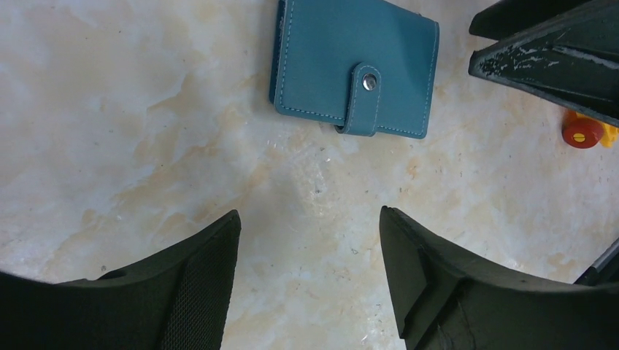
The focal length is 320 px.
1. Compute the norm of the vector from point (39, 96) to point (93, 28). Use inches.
1.5 in
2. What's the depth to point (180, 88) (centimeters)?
15.8 cm
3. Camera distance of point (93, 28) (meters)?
0.140 m
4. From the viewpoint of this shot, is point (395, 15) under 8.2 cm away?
no
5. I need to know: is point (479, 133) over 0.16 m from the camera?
yes
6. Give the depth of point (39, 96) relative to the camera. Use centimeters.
13.4 cm
